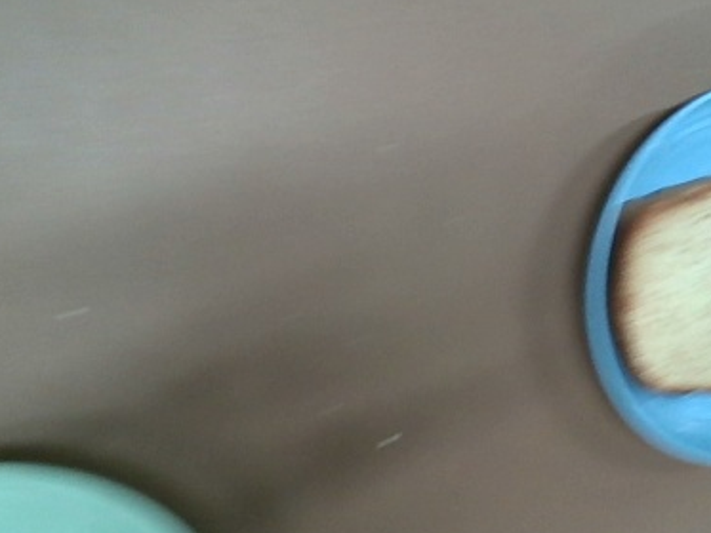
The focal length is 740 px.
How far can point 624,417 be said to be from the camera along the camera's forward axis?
0.381m

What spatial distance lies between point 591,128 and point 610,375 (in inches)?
4.82

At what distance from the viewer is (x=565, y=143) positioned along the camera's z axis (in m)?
0.353

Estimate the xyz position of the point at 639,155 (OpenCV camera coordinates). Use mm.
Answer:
(131, -51, 332)

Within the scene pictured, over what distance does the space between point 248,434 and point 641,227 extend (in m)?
0.206

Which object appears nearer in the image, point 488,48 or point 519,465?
point 488,48

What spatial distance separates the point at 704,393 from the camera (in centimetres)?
37.6

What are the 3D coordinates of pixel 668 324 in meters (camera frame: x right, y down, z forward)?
(0.153, 0.029, 0.349)

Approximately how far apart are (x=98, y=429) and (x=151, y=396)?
0.083 feet

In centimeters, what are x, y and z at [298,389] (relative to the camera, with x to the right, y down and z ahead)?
(-2.6, 5.6, 34.0)

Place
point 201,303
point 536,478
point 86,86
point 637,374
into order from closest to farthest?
1. point 86,86
2. point 201,303
3. point 637,374
4. point 536,478

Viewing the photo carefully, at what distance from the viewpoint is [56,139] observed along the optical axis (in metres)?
0.304

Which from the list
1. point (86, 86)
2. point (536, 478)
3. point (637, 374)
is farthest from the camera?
point (536, 478)

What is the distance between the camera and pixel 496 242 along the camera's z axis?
352 mm

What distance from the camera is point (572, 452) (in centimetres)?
37.8

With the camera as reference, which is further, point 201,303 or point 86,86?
point 201,303

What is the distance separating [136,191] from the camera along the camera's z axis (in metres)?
0.313

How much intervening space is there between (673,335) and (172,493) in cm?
24.8

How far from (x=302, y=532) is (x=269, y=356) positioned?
88 mm

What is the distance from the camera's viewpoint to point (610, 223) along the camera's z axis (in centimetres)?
34.5

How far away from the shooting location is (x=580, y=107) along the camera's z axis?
1.154 ft

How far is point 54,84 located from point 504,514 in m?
0.288

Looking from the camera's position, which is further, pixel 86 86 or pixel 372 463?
pixel 372 463
